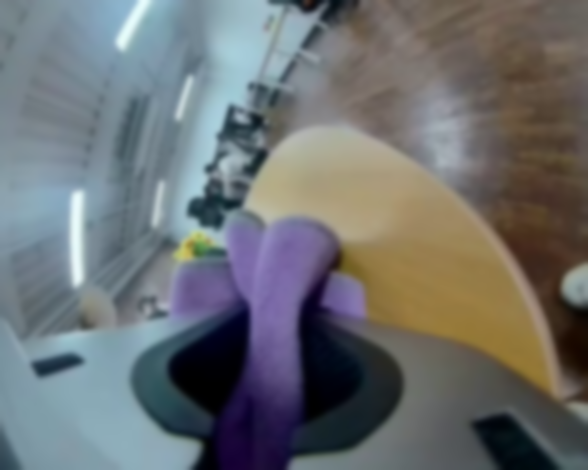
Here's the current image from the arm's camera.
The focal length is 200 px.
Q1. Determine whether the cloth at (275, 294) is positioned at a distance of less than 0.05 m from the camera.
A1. No

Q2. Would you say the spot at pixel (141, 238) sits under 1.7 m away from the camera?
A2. No

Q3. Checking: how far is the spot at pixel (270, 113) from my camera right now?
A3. Approximately 3.92 m.

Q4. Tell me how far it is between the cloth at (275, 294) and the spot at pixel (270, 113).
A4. About 4.74 m, straight-line.

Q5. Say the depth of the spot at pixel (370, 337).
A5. 0.07 m from the camera.

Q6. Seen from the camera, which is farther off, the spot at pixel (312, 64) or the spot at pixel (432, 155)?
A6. That would be the spot at pixel (312, 64).

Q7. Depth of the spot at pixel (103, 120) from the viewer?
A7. 1.80 m or so.

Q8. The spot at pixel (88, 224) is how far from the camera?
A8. 2.13 m, roughly.

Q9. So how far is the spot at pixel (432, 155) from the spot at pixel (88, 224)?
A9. approx 4.07 m

